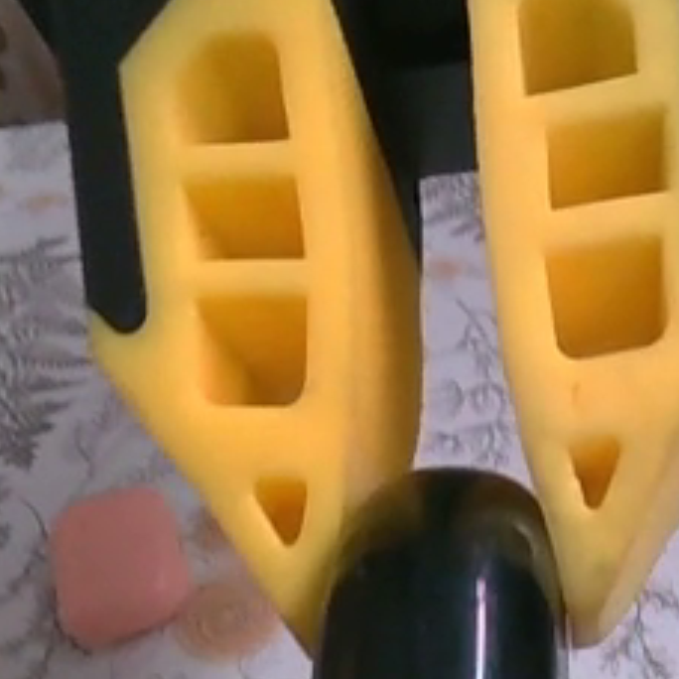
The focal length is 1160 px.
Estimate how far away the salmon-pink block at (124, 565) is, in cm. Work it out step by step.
True size ≈ 4.4 cm
Endpoints: (55, 582), (183, 552)
Apparent size = sqrt((183 - 55)^2 + (582 - 552)^2) = 131 px
Depth = focal length * true size / apparent size = 1160 * 4.4 / 131 = 39.0 cm
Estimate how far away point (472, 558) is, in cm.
9.2
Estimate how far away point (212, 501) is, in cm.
10.7
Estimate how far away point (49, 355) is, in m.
0.510
